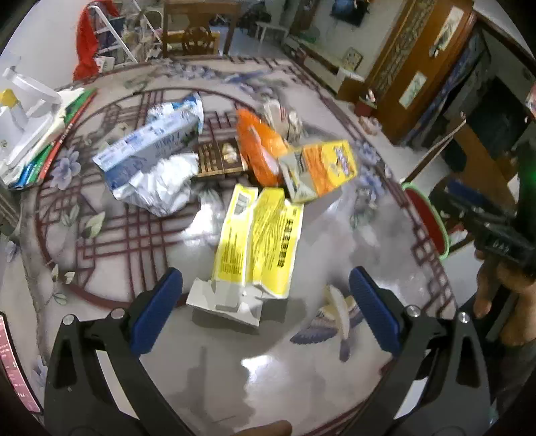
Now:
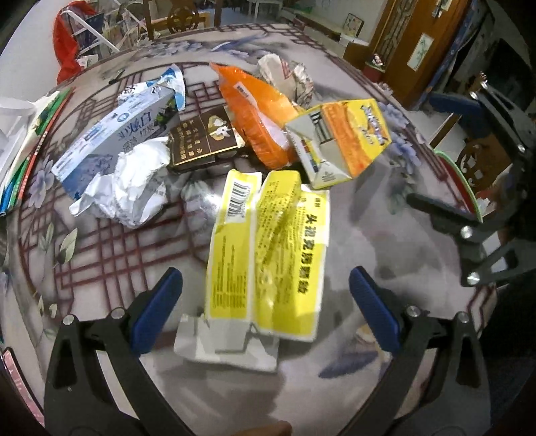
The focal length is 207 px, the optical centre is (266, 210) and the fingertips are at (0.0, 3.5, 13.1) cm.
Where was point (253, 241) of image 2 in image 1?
[250, 232]
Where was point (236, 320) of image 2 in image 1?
[234, 283]
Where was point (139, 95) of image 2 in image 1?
[170, 116]
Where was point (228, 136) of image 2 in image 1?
[237, 161]
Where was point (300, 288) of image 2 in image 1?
[279, 264]
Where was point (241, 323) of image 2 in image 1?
[237, 286]
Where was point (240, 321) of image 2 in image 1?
[237, 284]
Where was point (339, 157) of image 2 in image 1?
[311, 183]
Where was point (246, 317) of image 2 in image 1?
[242, 282]
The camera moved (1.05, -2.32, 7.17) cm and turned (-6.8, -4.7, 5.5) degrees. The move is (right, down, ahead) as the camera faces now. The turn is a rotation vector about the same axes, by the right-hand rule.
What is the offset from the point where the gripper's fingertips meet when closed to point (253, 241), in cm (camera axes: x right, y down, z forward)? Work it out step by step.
Match in image 1: (250, 232)
Lens distortion: small
With the camera's turn undone = (250, 232) rotated by (6.8, 4.7, -5.5) degrees = (268, 208)
Parallax in y = 208 - 241 = -33 px
Pixels from centre = 208 - 210 = -2 px
Depth = (focal length × move down - pixels from centre × move ahead) / parallax = (207 × (-2.32) - (-2) × 7.17) / (-33) = (-480.24 - (-14.34)) / (-33) = -465.9 / (-33) = 14.1 cm
Right of the camera = (x - centre x) × depth / focal length = (253 - 266) × 14.1 / 207 = -0.9 cm
Down from the camera = (y - centre y) × depth / focal length = (241 - 210) × 14.1 / 207 = 2.1 cm
From the fingertips = (right, down, depth) - fingertips = (-0.9, 2.1, 14.1) - (0.0, 3.5, 13.1) = (-0.9, -1.4, 1.0) cm
Between the fingers? maybe
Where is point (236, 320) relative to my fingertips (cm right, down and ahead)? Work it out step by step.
Match in image 1: (234, 283)
Lens distortion: too large to triangulate
Depth by eye ≈ 11.8 cm
Right of the camera ≈ -1.9 cm
Down from the camera ≈ 7.1 cm
From the fingertips = (right, down, depth) - fingertips = (-1.9, 7.1, 11.8) - (0.0, 3.5, 13.1) = (-1.9, 3.6, -1.3) cm
Between the fingers? no
